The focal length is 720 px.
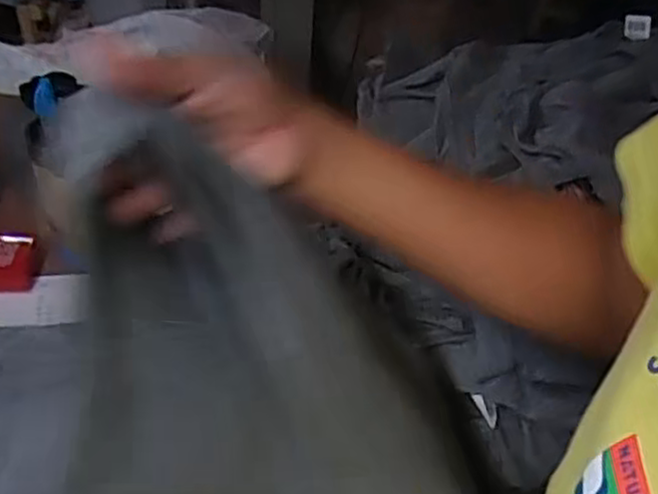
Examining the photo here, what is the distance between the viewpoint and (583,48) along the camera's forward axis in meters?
0.794

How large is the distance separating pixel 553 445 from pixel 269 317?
346 millimetres

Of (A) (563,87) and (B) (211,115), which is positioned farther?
(A) (563,87)

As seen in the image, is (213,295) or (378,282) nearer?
(213,295)

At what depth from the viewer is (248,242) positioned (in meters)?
0.313

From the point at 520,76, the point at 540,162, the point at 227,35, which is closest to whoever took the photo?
the point at 540,162

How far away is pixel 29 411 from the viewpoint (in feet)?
1.439

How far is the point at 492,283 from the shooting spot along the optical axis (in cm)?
38.6

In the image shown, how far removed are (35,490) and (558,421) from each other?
370mm

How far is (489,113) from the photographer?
70.7 centimetres

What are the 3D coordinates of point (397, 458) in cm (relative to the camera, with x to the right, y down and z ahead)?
(3.0, 9.0, 30.9)

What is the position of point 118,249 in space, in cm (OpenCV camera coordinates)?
(-7.6, 0.1, 26.6)

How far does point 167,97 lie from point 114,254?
93mm

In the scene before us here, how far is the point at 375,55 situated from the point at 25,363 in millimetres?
1394

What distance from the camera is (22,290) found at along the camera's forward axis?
60.4cm

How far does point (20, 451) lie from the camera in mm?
425

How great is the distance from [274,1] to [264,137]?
1134 mm

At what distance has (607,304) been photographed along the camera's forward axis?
0.386m

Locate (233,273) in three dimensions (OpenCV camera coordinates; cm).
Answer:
(-3.8, 1.1, 29.4)

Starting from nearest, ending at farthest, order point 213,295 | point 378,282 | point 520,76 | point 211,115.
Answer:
point 213,295
point 211,115
point 378,282
point 520,76

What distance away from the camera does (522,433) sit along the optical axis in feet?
1.823

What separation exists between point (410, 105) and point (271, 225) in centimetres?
50.2

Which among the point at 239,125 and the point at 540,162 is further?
the point at 540,162
